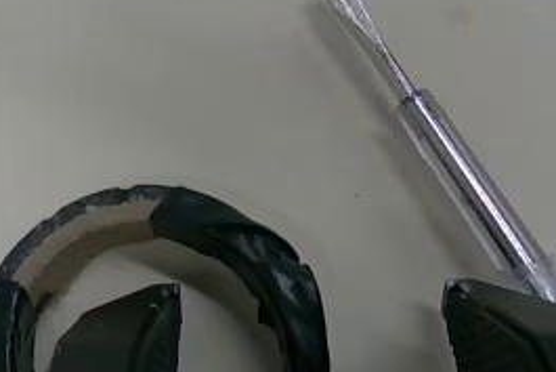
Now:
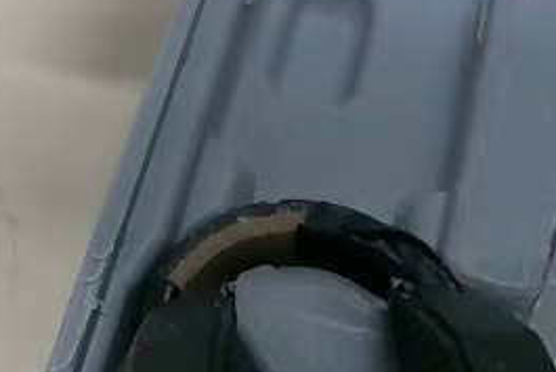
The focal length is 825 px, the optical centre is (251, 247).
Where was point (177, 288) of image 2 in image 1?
on the gripper
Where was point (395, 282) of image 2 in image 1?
on the gripper
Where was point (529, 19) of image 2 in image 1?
out of view
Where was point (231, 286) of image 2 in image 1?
on the gripper
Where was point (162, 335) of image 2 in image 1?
on the gripper
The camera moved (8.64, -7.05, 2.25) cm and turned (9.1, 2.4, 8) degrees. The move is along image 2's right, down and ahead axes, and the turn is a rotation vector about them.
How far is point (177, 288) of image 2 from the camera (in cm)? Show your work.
Match in image 1: it moves with the camera, so can't triangulate
Depth ≈ 10.0 cm
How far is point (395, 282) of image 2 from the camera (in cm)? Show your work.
Match in image 1: it moves with the camera, so can't triangulate
Depth ≈ 10.0 cm
